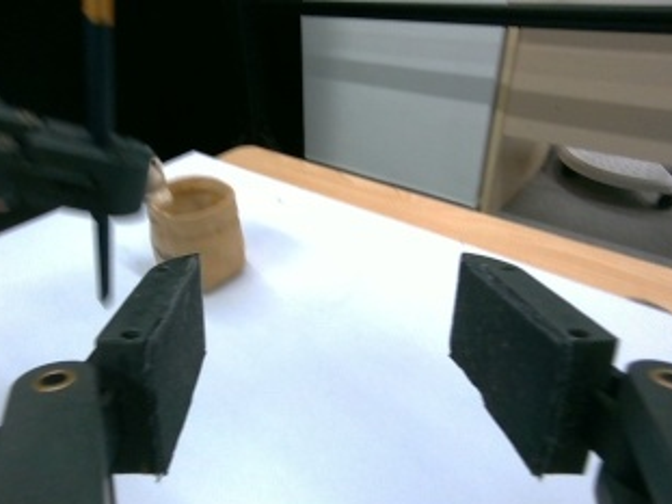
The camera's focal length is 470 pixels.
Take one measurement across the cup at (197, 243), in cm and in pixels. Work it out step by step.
Actual size ≈ 10.1 cm
Edge pixels: (184, 177), (207, 289)
Apparent size = √((207 - 184)² + (289 - 177)²) = 114 px
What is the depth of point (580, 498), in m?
0.237
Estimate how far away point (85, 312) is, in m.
0.392
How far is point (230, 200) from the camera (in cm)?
37.4
